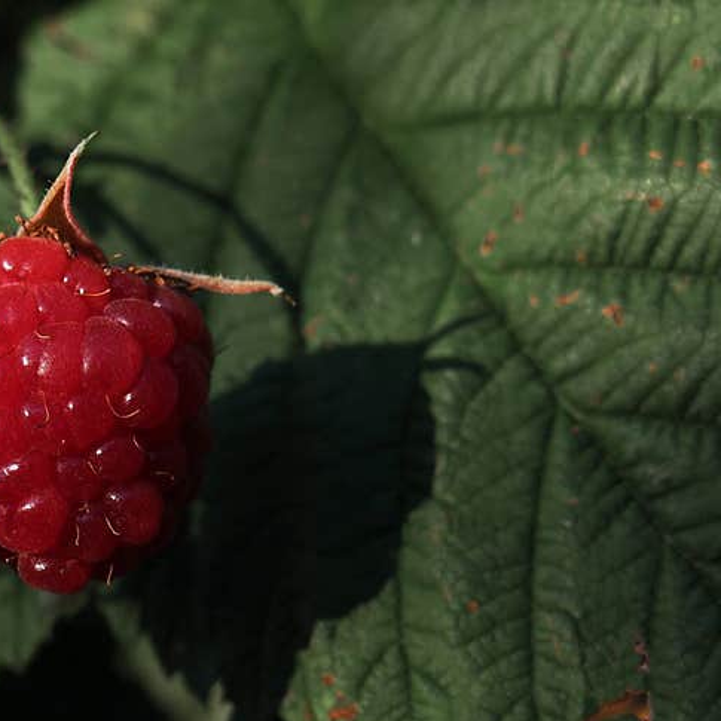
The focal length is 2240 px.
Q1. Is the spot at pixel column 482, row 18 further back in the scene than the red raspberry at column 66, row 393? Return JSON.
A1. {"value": true}

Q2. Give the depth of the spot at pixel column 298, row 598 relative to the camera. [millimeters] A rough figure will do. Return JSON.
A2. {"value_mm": 146}

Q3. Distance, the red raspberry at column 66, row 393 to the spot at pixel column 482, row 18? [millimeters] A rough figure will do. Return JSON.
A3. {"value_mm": 46}

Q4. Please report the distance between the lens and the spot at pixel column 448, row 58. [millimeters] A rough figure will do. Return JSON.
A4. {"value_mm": 154}

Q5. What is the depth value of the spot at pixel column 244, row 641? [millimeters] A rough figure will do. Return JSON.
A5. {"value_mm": 148}

